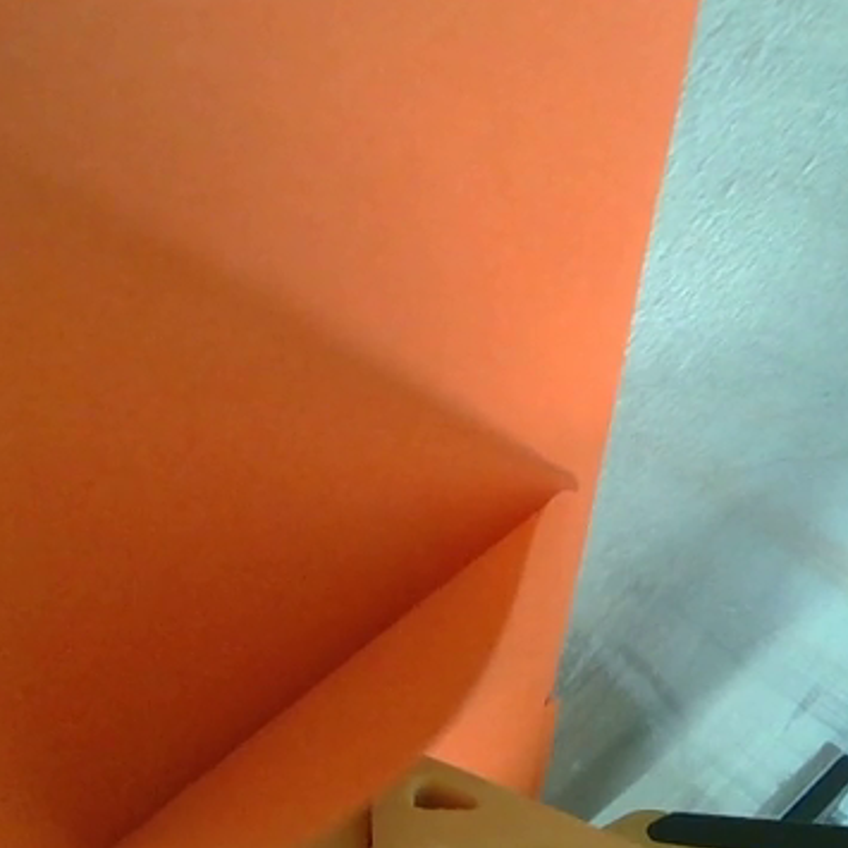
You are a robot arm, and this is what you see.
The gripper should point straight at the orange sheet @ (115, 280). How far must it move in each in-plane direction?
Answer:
1.2 centimeters left and 6.0 centimeters up.
